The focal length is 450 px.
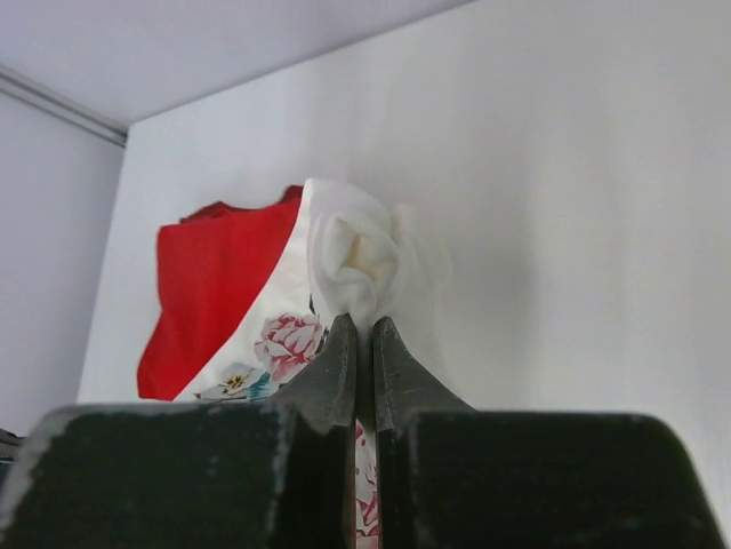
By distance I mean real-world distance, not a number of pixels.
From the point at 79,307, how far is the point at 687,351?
806 mm

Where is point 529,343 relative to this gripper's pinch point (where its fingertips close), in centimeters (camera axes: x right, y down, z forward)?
(12.3, 3.9, 20.3)

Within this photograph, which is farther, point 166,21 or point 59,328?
point 59,328

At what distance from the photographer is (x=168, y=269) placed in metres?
0.56

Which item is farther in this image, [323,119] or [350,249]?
[323,119]

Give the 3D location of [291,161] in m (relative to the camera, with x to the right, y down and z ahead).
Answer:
(-0.100, -0.133, 0.543)

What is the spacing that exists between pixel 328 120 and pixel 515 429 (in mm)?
533

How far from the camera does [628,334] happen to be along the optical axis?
0.32 meters

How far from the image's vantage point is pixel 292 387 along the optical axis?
88mm

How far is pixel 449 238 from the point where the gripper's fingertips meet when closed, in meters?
0.28

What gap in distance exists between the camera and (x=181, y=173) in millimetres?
657

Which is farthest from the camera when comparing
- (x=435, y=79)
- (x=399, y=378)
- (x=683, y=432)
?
(x=435, y=79)

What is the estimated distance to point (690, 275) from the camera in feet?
1.03

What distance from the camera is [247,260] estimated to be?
501 mm

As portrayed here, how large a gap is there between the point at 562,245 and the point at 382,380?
12.26 inches

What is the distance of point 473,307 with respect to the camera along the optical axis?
0.39 metres

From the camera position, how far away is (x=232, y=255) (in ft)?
1.68

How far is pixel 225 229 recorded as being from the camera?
0.52 meters

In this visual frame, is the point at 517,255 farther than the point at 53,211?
No

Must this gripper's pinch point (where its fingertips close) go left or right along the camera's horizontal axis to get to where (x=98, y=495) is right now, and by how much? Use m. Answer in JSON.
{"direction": "left", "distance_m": 0.018}

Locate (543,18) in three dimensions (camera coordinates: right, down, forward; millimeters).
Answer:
(156, -235, 417)

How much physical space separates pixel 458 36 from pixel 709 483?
0.43 m

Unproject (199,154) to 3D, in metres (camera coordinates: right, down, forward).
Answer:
(-0.252, -0.168, 0.644)

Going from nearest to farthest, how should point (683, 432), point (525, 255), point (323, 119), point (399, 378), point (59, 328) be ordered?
point (399, 378)
point (683, 432)
point (525, 255)
point (323, 119)
point (59, 328)

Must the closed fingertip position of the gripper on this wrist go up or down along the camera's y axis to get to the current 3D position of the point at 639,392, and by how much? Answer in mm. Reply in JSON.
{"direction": "down", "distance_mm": 68}

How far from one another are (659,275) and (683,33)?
0.637 ft

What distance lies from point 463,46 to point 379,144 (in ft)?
0.42
